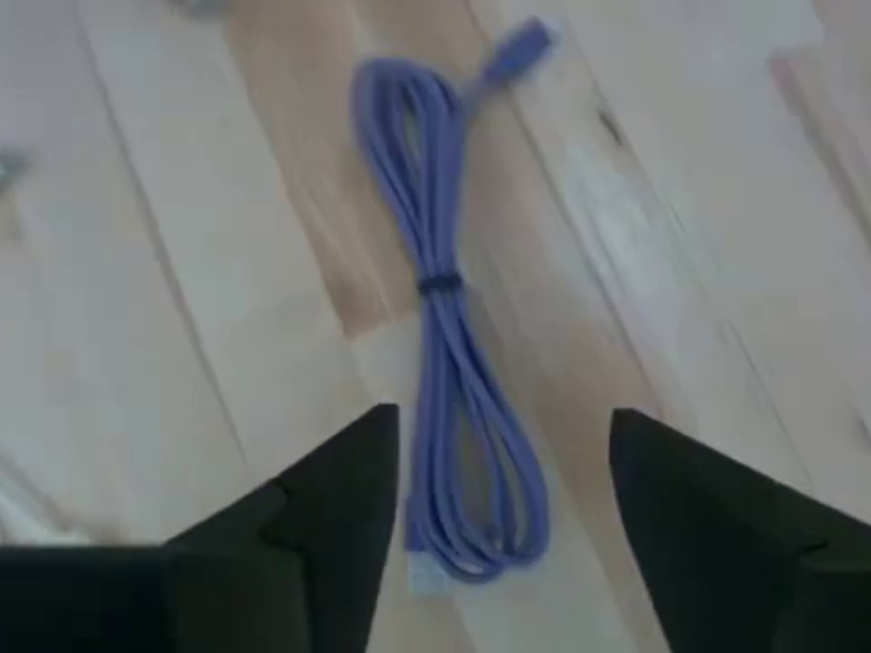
1. Straight-line distance, gripper fingertips to the coil at x=494, y=526 (inches)?
2.9 inches
